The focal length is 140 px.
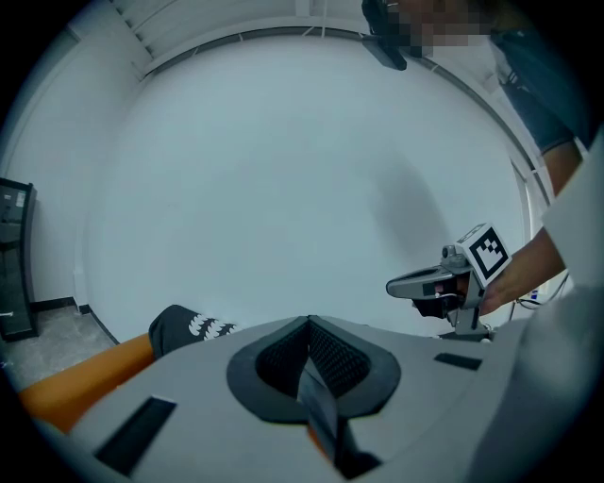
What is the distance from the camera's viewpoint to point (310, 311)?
1.418ft

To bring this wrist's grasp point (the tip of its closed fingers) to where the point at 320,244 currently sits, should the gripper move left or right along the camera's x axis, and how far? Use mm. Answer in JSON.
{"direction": "right", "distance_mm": 45}

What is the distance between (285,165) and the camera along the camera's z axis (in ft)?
1.511

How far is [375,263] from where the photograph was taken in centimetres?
44.7

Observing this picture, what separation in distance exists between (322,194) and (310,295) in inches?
12.98

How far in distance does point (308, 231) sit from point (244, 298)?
303 millimetres

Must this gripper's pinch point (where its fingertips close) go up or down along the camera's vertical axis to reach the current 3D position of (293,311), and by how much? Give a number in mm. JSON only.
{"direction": "down", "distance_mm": 171}

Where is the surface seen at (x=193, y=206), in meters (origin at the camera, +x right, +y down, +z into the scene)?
(-0.414, -0.138, 0.454)

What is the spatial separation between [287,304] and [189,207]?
51.2 cm

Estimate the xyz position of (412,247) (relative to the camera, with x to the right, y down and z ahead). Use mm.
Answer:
(398, 19, 445)

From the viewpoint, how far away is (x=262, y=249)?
17.51 inches

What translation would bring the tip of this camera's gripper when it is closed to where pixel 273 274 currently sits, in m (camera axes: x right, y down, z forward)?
(-0.104, 0.050, 0.329)

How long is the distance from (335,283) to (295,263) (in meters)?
0.141

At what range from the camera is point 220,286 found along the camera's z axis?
0.436 metres

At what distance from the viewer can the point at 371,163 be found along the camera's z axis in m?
0.457

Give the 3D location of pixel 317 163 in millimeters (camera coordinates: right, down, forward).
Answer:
(49, -276, 459)

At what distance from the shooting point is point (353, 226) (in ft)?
1.475

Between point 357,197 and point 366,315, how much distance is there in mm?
405

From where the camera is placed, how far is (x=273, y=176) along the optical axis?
45.9cm

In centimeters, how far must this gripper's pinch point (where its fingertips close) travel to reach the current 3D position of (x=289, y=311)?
36.9

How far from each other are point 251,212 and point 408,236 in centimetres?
55.5

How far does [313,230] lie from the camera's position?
1.471 ft
